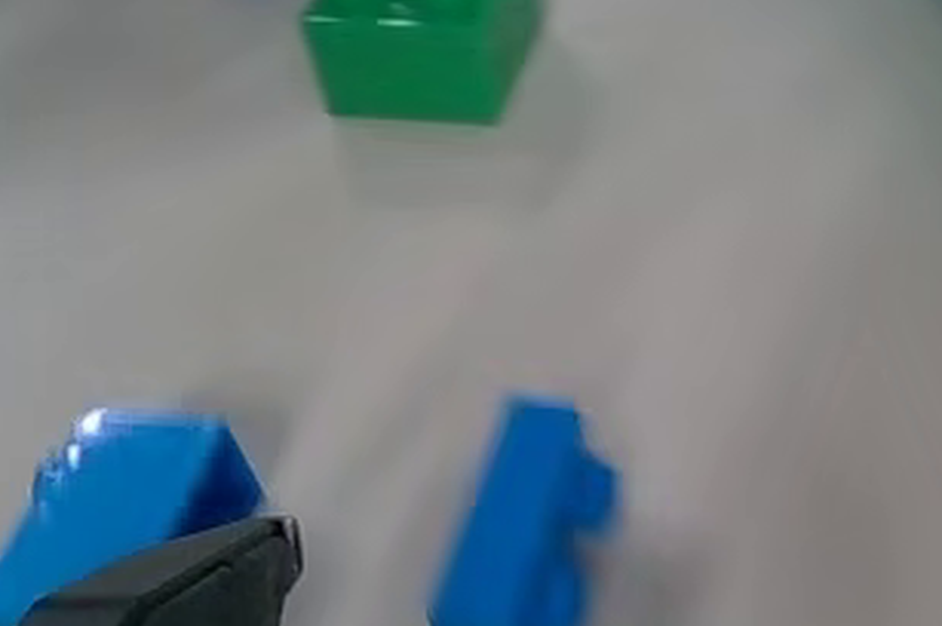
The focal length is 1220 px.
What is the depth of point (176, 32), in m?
0.235
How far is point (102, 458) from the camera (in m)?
0.152
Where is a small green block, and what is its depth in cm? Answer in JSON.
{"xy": [421, 19], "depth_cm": 20.3}
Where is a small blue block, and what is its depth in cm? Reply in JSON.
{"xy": [136, 480], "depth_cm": 14.9}
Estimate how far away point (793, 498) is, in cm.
15.8
